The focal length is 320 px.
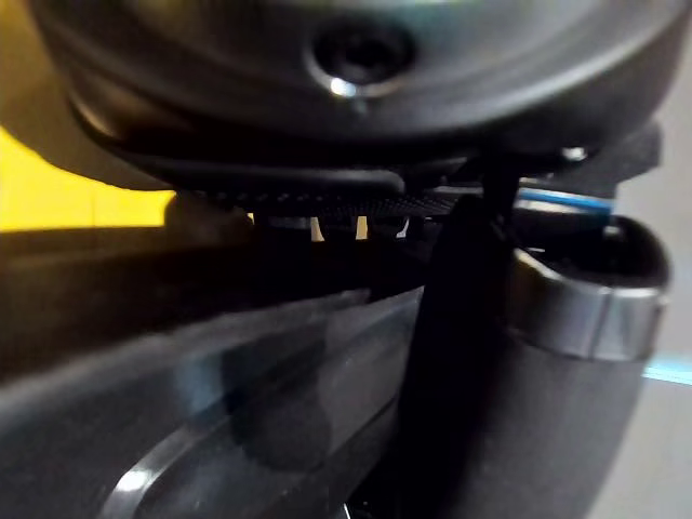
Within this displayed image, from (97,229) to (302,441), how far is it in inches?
3.09

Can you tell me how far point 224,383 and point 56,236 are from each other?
56mm

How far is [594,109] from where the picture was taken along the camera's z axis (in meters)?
0.045

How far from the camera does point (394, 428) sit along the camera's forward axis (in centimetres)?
9.3

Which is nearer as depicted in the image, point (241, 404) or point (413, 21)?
point (413, 21)

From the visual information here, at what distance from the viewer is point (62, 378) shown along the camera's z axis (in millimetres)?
60

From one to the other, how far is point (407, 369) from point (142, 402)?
5.6 centimetres

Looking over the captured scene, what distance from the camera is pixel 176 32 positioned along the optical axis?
38 mm

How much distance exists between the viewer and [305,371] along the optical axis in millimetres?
87

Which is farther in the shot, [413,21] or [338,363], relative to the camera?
[338,363]

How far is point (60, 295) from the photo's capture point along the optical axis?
2.96 inches

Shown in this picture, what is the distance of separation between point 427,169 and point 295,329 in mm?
51

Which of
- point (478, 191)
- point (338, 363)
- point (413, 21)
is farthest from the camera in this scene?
point (338, 363)

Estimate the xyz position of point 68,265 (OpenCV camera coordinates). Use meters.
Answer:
(-0.073, -0.003, 0.081)

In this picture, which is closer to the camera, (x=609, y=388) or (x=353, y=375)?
(x=609, y=388)

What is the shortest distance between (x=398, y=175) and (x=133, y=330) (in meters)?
0.066

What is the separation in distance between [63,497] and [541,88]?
100 mm

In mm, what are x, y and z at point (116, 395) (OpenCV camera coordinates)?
(-48, 23, 64)

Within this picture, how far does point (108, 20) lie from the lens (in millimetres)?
39

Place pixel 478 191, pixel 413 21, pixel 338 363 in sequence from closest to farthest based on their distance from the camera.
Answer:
pixel 413 21 → pixel 478 191 → pixel 338 363

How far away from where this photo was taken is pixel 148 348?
0.069 m

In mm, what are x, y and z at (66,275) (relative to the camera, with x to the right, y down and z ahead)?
(-72, -1, 79)

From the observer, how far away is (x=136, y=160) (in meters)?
0.060
